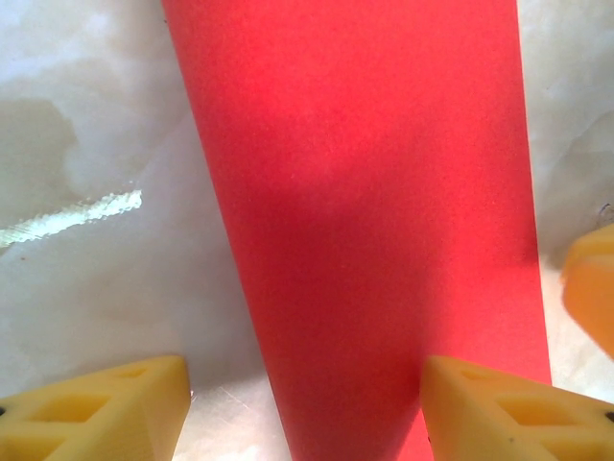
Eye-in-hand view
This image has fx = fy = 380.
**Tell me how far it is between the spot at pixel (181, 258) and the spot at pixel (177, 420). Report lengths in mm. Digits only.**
39

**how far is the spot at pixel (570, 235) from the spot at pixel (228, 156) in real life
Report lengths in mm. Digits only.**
105

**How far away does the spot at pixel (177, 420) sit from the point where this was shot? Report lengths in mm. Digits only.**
89

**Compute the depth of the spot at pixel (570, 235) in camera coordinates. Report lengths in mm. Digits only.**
115

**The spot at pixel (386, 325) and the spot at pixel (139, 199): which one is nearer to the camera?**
spot at pixel (139, 199)

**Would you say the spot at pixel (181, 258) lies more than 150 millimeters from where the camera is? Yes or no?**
no

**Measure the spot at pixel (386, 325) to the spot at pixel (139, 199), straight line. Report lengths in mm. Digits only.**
70

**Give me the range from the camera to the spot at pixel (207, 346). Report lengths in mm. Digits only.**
93

